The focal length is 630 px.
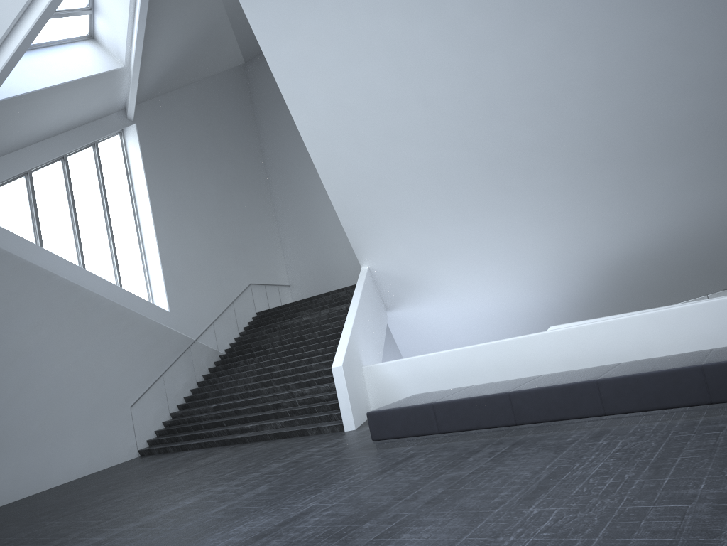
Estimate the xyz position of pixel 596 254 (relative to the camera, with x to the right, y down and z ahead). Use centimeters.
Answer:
(525, -42, 1416)

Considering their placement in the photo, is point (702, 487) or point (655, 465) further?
point (655, 465)

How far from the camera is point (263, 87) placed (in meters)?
27.3

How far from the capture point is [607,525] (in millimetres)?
4337

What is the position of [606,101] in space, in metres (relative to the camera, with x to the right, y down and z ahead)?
(4.19, -2.96, 10.86)

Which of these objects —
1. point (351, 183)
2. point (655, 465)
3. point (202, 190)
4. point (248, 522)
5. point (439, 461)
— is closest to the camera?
point (655, 465)

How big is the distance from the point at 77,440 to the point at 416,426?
9112 millimetres

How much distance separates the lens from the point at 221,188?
2325 cm

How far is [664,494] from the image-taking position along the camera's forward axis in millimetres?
4721

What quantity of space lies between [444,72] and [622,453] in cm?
776

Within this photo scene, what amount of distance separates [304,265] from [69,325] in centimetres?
1238

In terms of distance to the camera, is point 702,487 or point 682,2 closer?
point 702,487

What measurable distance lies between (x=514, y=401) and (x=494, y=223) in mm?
7100

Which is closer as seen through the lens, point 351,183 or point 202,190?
point 351,183

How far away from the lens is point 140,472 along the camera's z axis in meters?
12.7

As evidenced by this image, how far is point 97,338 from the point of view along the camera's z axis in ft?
51.2

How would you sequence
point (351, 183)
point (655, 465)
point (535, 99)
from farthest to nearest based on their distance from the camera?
point (351, 183) → point (535, 99) → point (655, 465)

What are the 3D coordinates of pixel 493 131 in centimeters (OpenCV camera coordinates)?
(253, -277, 1232)

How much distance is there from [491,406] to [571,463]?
2.17 m

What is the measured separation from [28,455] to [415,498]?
10.2 metres

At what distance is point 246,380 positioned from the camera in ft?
56.8

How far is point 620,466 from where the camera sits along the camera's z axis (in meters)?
5.71

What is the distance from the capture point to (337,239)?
25239 mm
